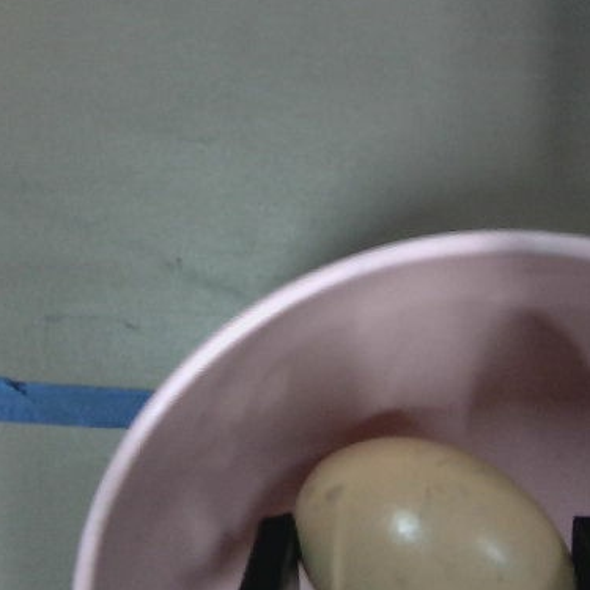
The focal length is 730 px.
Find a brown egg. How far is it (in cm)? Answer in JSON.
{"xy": [439, 562], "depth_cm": 13.2}
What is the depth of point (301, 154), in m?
0.158
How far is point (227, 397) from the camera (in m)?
0.129
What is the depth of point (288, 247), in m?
0.162
